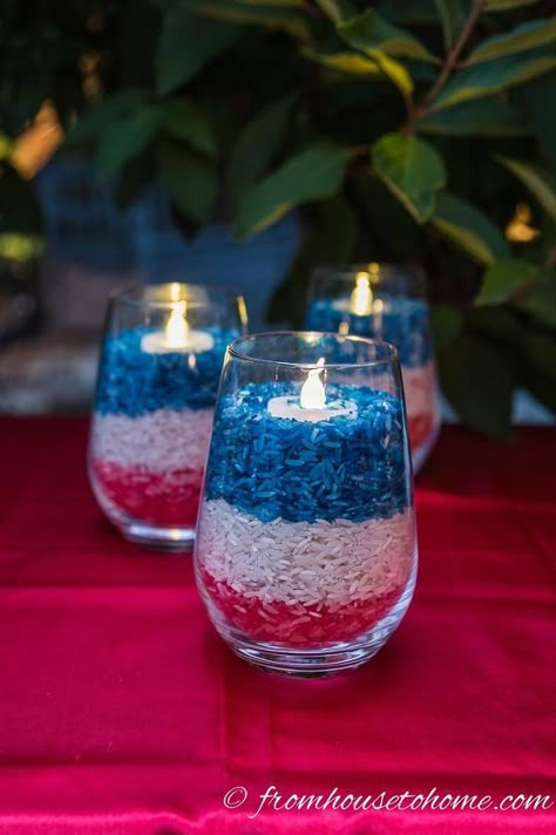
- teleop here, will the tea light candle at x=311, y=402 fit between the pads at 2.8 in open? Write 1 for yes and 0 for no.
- 1
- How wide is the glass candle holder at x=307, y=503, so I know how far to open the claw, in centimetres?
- 8.5 cm
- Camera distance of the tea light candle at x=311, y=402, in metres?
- 0.609 m
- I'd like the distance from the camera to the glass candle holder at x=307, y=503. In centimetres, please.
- 59.2 cm
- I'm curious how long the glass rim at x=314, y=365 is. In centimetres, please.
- 7.2 cm
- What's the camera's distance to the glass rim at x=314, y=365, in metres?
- 0.599 m
